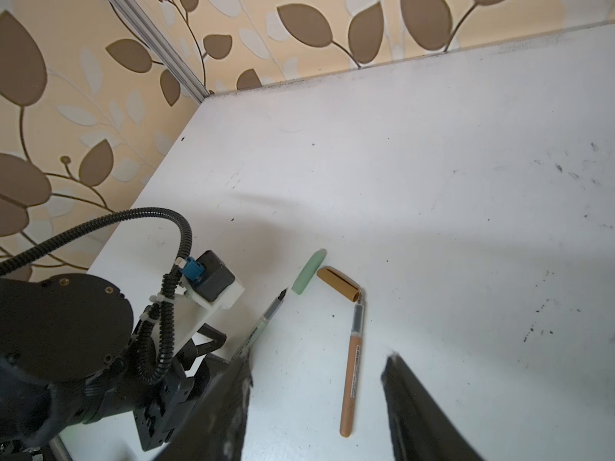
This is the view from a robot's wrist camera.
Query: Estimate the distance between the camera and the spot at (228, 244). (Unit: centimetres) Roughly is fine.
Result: 43
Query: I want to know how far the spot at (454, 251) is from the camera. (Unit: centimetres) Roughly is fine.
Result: 27
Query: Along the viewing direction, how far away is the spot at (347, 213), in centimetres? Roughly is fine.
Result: 35
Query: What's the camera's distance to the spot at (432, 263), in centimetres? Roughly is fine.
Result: 27
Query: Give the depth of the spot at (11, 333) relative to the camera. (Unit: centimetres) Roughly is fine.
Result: 13
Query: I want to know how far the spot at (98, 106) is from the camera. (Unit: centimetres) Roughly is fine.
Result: 62
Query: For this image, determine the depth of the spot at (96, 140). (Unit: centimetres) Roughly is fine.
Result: 63
